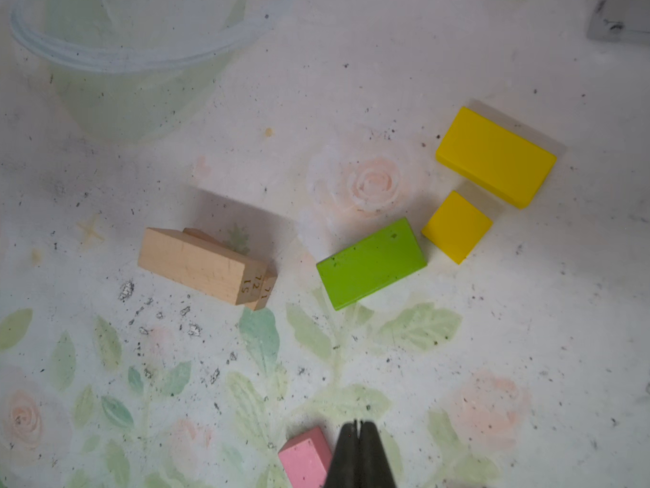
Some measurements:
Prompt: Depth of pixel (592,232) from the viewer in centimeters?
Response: About 17.0cm.

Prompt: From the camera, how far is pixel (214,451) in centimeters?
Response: About 24.9cm.

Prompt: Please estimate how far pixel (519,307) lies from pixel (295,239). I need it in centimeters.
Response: About 15.2cm.

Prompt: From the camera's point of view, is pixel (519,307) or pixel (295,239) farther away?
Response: Pixel (295,239).

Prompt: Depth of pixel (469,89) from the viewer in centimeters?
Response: About 19.6cm.

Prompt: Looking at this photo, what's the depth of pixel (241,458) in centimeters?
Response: About 24.1cm.

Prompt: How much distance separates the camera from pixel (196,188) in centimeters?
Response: About 26.1cm.

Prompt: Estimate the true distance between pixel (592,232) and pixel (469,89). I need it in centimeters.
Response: About 10.9cm.

